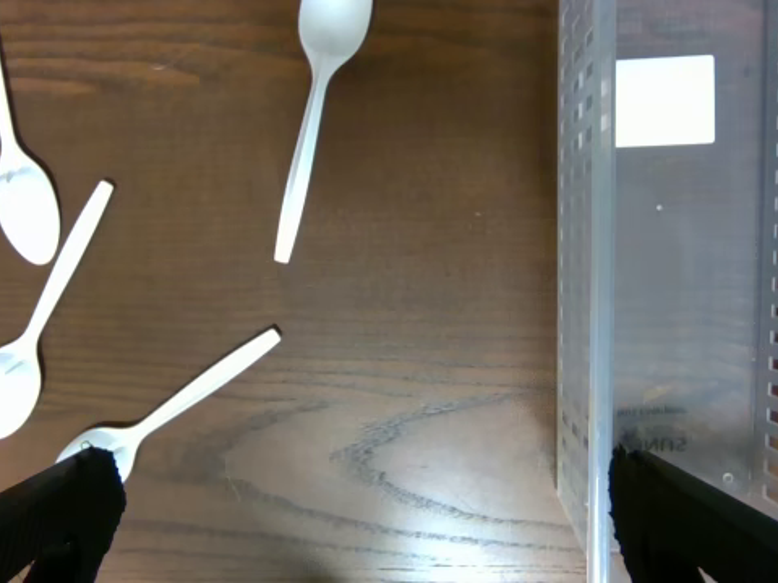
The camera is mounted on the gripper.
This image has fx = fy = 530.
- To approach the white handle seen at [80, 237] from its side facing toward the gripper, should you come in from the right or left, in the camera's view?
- right
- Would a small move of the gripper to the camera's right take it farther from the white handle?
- yes
